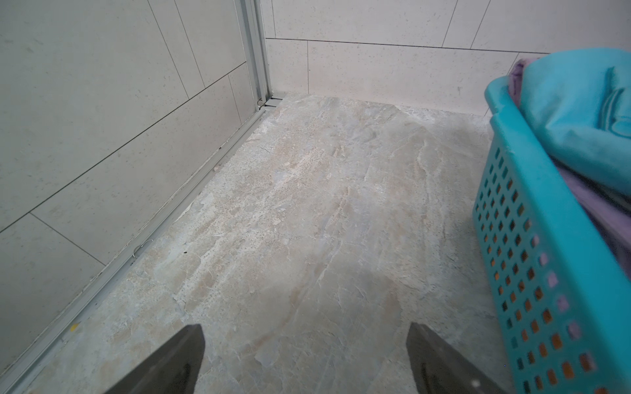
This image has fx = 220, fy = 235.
How far away does the spot at <329, 206> sit from the point where this was shot (metres)? Roughly is fine. Answer: Roughly 0.23 meters
What distance separates the spot at <85, 370> from the camera (metres)? Roughly is fine. Answer: Roughly 0.15 meters
How far does the spot at <433, 121> lie from the point of view of this shot (metres)? Roughly is fine. Answer: Roughly 0.32 meters
camera to the spot at <319, 371> distance pls
Give it in metres. Roughly is fine. Answer: Roughly 0.14 meters
Could you work out the distance between the spot at <450, 128> and the spot at <329, 206> (metres)? Roughly is fine. Answer: Roughly 0.22 meters
how far away is the spot at <456, 125> from the camera in this shot
Give it in metres. Roughly is fine. Answer: Roughly 0.31 meters
